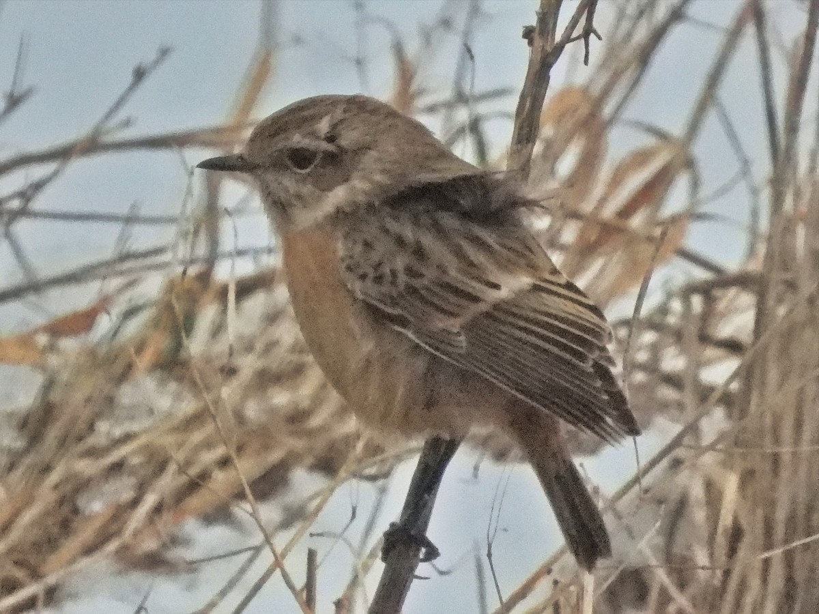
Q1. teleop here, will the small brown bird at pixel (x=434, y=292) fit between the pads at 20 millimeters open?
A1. no

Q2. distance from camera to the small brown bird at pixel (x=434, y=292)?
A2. ~289 millimeters

